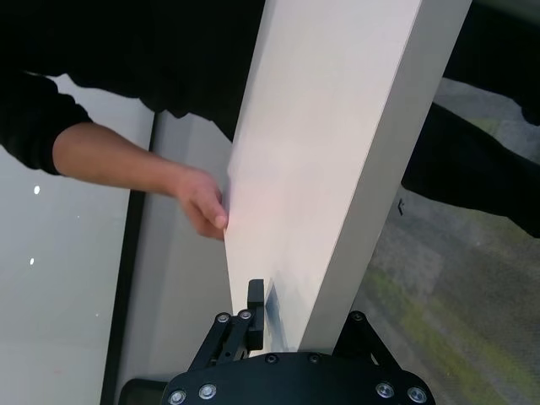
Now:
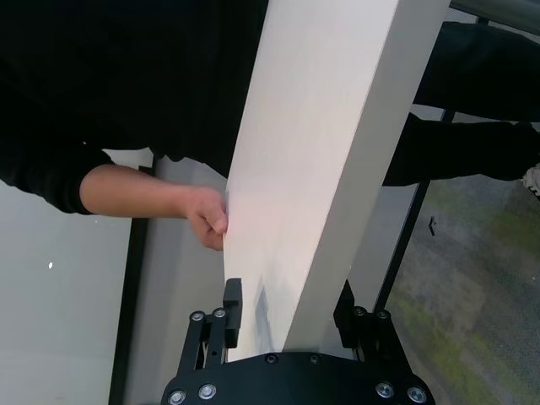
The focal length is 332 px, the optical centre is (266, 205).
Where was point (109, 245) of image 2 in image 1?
[107, 223]
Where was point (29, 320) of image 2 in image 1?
[29, 295]
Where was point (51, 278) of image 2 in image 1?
[51, 254]
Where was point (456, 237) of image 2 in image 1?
[420, 215]
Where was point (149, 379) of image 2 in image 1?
[143, 352]
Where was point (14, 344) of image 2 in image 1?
[15, 319]
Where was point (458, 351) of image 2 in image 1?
[421, 312]
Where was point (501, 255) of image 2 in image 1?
[456, 226]
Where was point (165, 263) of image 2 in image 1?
[159, 241]
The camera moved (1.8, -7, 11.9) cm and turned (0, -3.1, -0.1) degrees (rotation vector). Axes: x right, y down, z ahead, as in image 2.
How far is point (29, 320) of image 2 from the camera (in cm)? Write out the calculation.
Same point in image 1: (29, 295)
Lens distortion: small
With the camera's turn undone = (29, 295) rotated by (0, 3.1, 0.1) degrees = (55, 291)
Disparity in y = 291 − 320 = -29 px
Pixels from centre = 291 − 205 = 86 px
Depth = (focal length × move down − pixels from centre × move ahead) / disparity = (332 × (-7) − 86 × 11.9) / (-29) = (-2324 − 1023.4) / (-29) = -3347.4 / (-29) = 115.4 cm
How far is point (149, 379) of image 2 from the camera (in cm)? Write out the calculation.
Same point in image 1: (143, 352)
Lens distortion: small
With the camera's turn undone = (143, 352) rotated by (0, 3.1, 0.1) degrees = (163, 349)
Disparity in y = 349 − 379 = -30 px
Pixels from centre = 349 − 205 = 144 px
Depth = (focal length × move down − pixels from centre × move ahead) / disparity = (332 × (-7) − 144 × 11.9) / (-30) = (-2324 − 1713.6) / (-30) = -4037.6 / (-30) = 134.6 cm
